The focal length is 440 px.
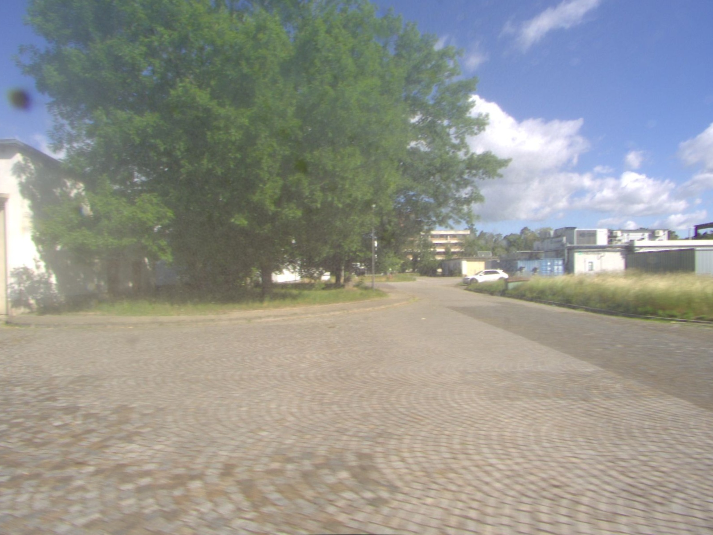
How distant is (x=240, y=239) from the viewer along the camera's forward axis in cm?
1988

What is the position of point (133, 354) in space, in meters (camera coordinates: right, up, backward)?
(-4.20, -1.58, -8.18)

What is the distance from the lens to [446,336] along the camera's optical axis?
1051 centimetres

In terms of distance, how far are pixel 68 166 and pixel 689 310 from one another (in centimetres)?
2046

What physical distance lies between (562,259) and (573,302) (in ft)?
93.6

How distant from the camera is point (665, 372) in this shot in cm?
657

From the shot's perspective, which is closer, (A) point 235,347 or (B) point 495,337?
(A) point 235,347

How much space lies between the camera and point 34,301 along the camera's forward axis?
1522 centimetres

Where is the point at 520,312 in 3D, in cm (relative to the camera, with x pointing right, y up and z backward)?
(614, -163, -1642)

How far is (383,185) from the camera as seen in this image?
681 inches

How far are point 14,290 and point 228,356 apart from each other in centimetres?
1147

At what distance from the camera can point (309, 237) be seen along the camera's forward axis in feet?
55.7

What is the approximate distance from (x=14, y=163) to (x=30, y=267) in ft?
11.1

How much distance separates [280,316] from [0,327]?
8.14 metres

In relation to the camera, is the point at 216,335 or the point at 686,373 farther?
the point at 216,335

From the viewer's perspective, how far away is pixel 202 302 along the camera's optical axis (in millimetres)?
17306

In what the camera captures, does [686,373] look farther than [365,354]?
No

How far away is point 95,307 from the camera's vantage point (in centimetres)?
1506

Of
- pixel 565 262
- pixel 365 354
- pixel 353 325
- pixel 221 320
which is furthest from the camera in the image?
pixel 565 262

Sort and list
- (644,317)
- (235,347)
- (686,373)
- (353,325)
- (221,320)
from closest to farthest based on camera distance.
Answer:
1. (686,373)
2. (235,347)
3. (353,325)
4. (221,320)
5. (644,317)

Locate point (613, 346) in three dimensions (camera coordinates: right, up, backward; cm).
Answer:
(527, -155, -902)

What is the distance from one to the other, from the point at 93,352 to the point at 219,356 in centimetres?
279

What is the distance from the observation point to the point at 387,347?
29.8 feet
